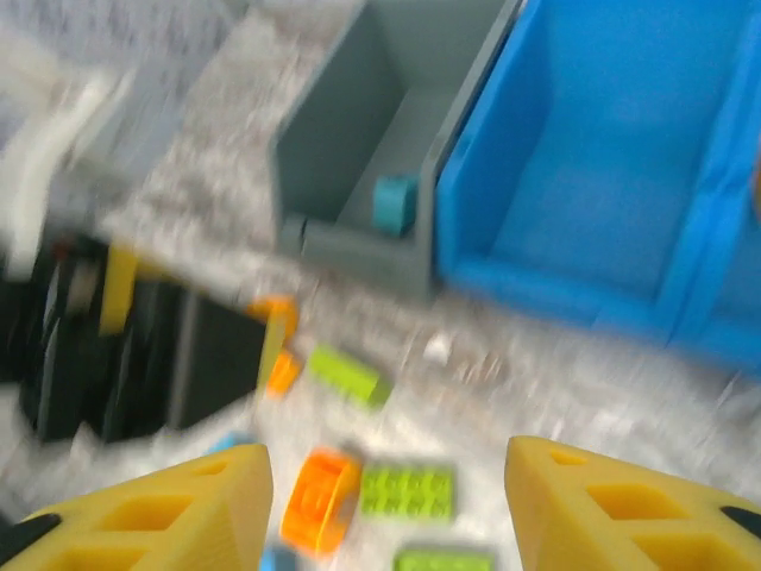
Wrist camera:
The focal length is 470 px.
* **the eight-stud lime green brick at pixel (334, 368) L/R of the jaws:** left
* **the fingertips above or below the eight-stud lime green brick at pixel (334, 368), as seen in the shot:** below
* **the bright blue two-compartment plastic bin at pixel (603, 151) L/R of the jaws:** right
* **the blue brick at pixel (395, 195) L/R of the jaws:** right
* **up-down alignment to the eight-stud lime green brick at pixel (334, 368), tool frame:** down: 13.8 centimeters
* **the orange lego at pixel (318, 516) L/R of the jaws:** left
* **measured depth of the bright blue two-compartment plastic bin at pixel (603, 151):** 39.2 centimeters
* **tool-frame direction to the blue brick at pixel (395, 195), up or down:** down
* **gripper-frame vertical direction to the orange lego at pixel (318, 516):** down
